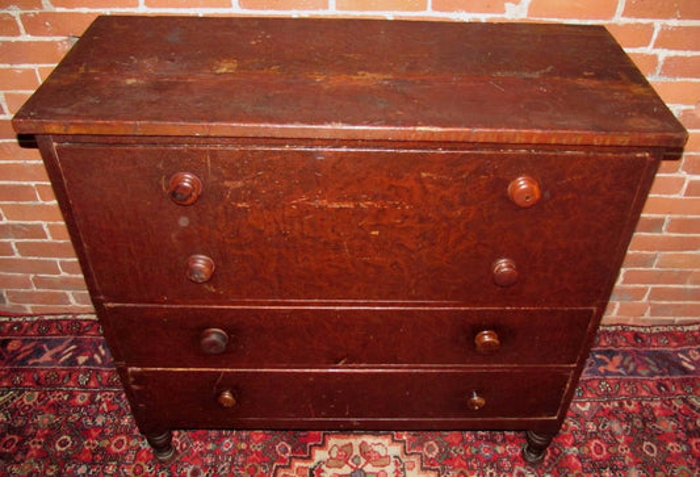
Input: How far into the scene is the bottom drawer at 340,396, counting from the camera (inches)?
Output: 70.3
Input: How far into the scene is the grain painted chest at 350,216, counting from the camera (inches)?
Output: 57.3
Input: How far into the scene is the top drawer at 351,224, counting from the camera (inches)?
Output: 57.7
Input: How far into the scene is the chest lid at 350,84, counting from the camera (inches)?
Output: 57.7
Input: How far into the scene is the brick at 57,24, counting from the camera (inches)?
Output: 70.4
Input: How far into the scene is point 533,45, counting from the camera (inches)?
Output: 64.2
